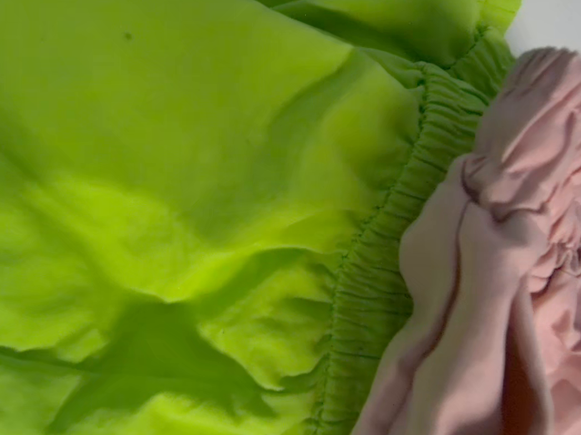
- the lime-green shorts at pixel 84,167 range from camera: 148 millimeters.
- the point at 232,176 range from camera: 149 millimeters.
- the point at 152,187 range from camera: 151 millimeters.
